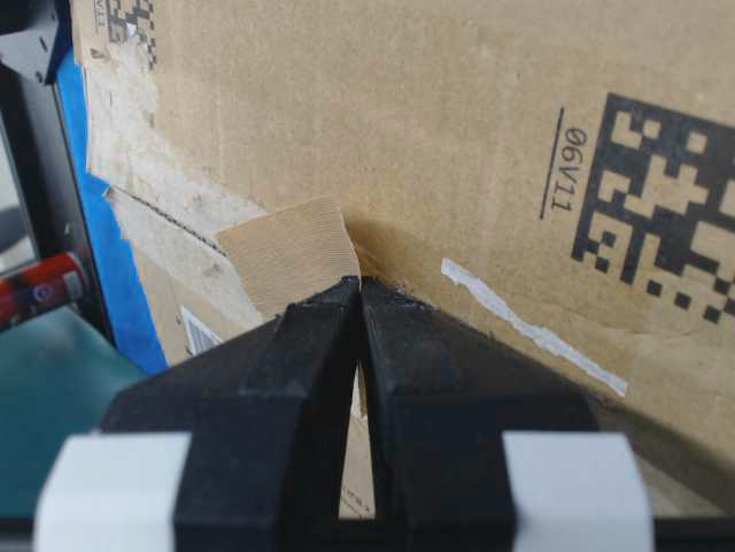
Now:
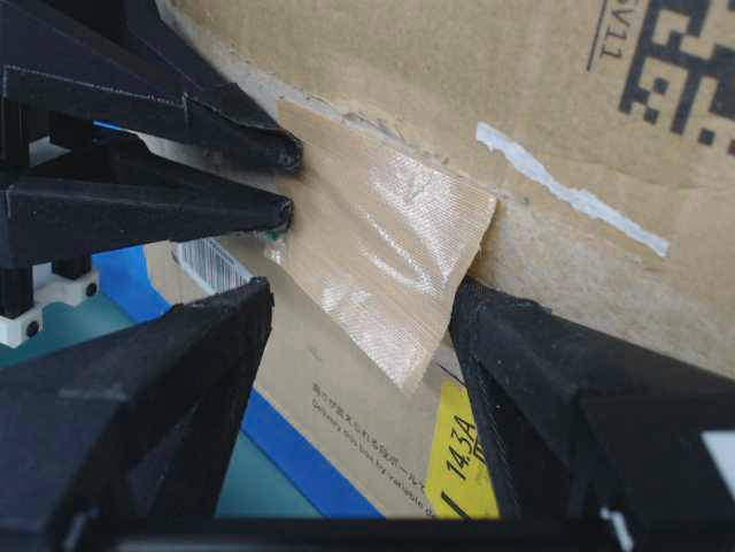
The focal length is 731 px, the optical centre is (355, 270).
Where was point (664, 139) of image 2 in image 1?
[615, 287]
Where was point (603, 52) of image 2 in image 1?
[554, 203]
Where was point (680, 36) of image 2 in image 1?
[623, 195]
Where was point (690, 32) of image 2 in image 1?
[632, 193]
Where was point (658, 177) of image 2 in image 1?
[613, 322]
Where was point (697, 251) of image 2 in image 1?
[654, 393]
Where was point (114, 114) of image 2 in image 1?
moved
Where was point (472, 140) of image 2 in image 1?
[437, 273]
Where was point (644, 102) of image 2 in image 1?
[595, 252]
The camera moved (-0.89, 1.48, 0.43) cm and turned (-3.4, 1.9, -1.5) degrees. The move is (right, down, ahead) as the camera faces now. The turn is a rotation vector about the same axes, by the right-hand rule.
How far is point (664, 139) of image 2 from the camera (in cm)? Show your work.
Match in image 1: (615, 287)
Lens distortion: small
Without the rotation = (615, 287) rotated by (3.4, -1.9, 1.5) degrees = (588, 250)
Disparity in y = 250 − 139 = 111 px
Pixels from centre = 250 − 270 = -20 px
Depth = (focal length × move down − pixels from centre × move ahead) / disparity = (731 × 1.48 − (-20) × 0.43) / 111 = (1081.88 − (-8.6)) / 111 = 1090.48 / 111 = 9.8 cm
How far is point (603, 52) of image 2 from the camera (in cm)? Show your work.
Match in image 1: (554, 203)
Lens distortion: small
Without the rotation = (554, 203) rotated by (3.4, -1.9, 1.5) degrees = (532, 165)
Disparity in y = 165 − 52 = 113 px
Pixels from centre = 165 − 270 = -105 px
Depth = (focal length × move down − pixels from centre × move ahead) / disparity = (731 × 1.48 − (-105) × 0.43) / 113 = (1081.88 − (-45.15)) / 113 = 1127.03 / 113 = 10.0 cm
